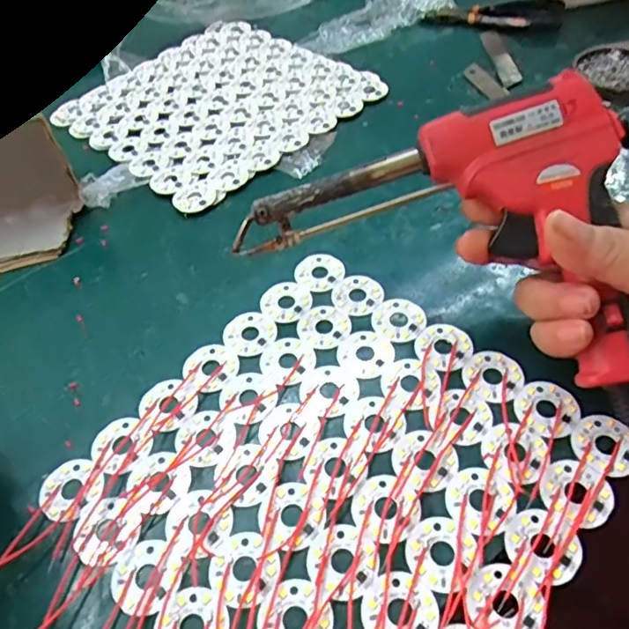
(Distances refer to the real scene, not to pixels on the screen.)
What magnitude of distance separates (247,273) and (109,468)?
145 mm

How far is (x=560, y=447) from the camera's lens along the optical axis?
27.7 cm

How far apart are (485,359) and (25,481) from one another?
0.25m

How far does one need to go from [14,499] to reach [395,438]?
0.630ft

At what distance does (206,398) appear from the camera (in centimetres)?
30.9

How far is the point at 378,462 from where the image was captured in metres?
0.28

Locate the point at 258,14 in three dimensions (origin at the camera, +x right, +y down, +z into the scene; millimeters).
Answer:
(-60, -319, 606)

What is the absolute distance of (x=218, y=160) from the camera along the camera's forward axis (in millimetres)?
444

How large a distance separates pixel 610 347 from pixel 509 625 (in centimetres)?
13.0

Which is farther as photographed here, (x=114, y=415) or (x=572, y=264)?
(x=114, y=415)

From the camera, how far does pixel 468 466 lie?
0.27 m

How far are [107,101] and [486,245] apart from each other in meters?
0.39

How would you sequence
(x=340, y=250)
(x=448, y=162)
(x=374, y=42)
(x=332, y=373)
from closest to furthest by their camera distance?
(x=448, y=162) < (x=332, y=373) < (x=340, y=250) < (x=374, y=42)

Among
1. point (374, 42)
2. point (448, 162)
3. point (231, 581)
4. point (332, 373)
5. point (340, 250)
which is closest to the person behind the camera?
point (231, 581)

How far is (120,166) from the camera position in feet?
1.46

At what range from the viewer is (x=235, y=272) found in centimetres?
37.1

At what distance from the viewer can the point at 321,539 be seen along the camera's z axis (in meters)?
0.26

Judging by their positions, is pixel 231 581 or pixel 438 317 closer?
pixel 231 581

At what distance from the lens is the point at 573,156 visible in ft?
0.90

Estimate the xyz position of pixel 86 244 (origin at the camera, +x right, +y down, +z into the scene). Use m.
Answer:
(-0.160, -0.049, 0.400)

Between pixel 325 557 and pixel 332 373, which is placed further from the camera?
pixel 332 373

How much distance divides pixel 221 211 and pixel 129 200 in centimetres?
7.3

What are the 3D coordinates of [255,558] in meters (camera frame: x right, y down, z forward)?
(-0.027, 0.109, 0.254)
